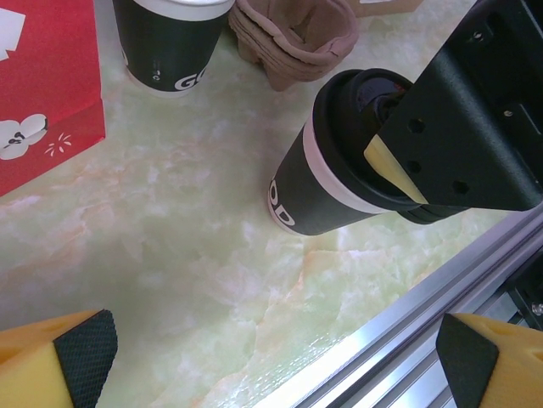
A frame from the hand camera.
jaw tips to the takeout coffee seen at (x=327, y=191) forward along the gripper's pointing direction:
10.0 centimetres
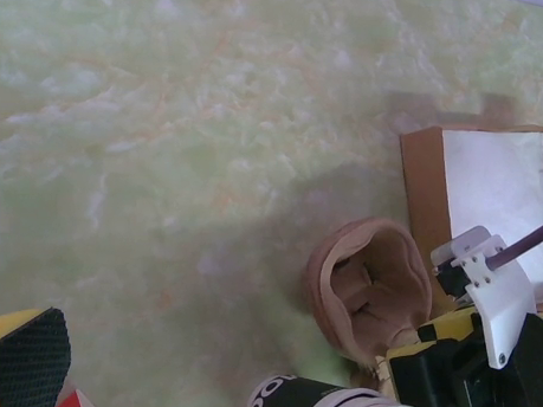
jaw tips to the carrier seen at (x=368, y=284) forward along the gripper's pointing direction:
25.1 centimetres
